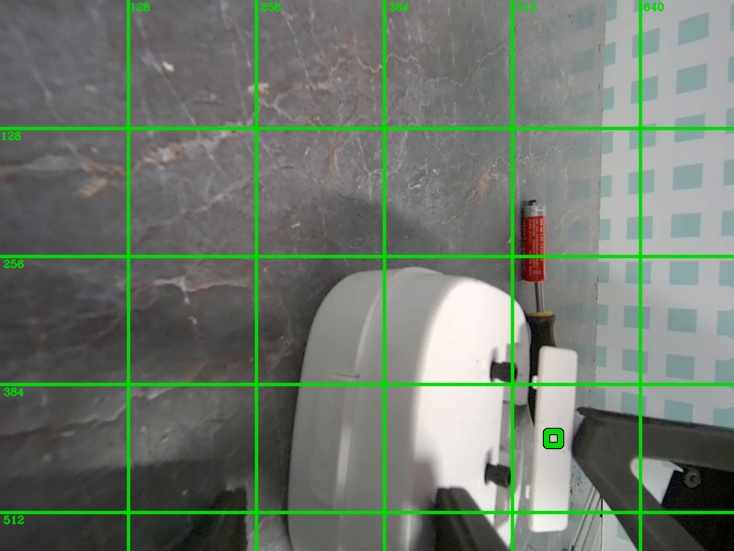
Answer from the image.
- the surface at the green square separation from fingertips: 10 centimeters
